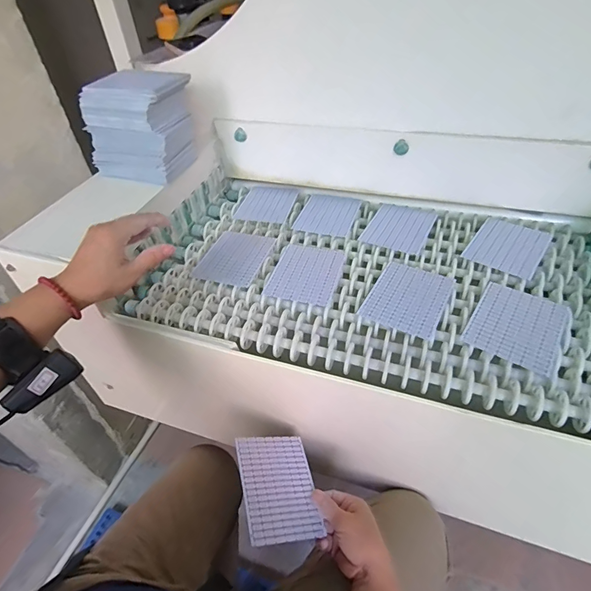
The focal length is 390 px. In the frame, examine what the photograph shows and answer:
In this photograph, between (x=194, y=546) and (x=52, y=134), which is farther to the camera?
(x=52, y=134)

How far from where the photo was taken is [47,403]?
101.4 centimetres

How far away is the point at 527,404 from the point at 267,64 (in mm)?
638

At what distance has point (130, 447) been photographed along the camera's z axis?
53.69 inches

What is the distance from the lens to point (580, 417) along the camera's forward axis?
17.31 inches

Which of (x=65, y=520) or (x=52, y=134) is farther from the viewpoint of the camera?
(x=65, y=520)

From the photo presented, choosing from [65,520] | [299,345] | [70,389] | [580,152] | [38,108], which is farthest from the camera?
[65,520]

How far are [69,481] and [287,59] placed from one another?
144.4 cm

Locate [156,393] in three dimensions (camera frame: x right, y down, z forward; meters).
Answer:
(-0.270, 0.190, 0.756)

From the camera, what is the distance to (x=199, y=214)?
761 millimetres

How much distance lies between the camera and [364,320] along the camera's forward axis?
0.544 meters

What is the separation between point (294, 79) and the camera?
0.667 metres

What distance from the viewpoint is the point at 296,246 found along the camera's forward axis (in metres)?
0.667

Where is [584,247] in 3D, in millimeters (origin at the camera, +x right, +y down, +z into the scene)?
(466, -78, 635)

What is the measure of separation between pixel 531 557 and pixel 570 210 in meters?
1.012

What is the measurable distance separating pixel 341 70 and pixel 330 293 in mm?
378

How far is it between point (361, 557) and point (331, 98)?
68.2 cm

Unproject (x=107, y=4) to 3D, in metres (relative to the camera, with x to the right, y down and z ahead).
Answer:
(-0.367, -0.565, 0.745)

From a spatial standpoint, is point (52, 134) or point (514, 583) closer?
point (52, 134)

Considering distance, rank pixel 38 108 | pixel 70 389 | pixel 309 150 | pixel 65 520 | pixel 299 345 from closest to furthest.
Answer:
1. pixel 299 345
2. pixel 309 150
3. pixel 38 108
4. pixel 70 389
5. pixel 65 520

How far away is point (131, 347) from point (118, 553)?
1.108 feet

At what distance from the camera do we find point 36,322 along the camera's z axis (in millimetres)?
392

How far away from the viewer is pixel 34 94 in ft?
2.671
